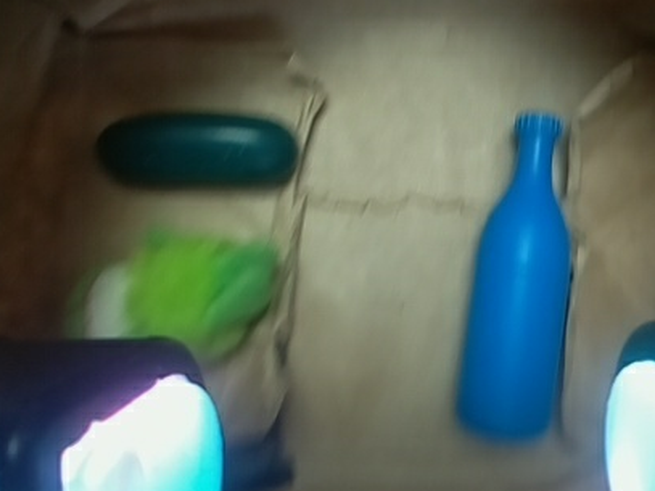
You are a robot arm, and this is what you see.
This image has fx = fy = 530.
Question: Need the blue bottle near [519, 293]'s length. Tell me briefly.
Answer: Approximately 4.4 inches.

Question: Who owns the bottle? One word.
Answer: Unknown

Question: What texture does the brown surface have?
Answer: Creased and wrinkled, like paper

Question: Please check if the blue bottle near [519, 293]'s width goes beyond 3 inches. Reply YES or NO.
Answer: NO

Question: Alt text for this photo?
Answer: A blue bottle, a dark green oblong object and a blurry leafy-green item lie on creased brown paper between gripper fingers.

